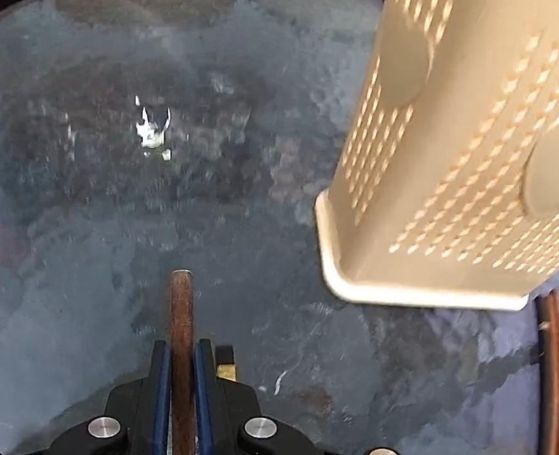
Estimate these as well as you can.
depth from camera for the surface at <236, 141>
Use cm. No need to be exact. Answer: roughly 23 centimeters
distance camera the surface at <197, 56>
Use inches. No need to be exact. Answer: roughly 11 inches
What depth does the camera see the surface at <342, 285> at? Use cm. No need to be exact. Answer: roughly 18 centimeters
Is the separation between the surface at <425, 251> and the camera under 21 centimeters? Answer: yes
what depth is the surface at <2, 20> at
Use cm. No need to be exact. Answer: roughly 29 centimeters
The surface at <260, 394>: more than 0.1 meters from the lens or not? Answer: yes
